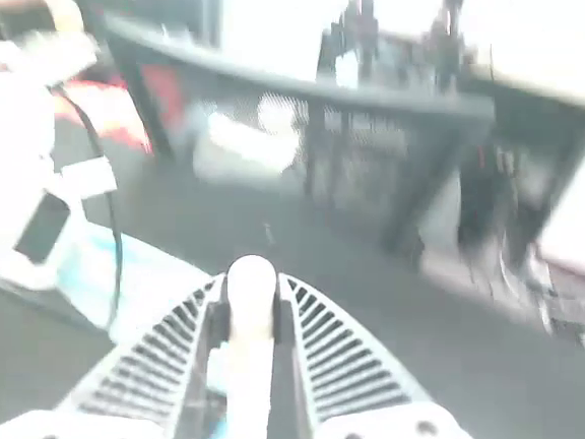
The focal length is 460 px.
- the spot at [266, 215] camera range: 554 mm.
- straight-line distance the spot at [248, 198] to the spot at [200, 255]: 113 mm.
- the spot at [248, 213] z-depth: 553 mm.
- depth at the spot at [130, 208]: 538 mm.
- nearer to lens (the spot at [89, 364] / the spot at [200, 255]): The spot at [89, 364].
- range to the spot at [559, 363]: 440 mm.
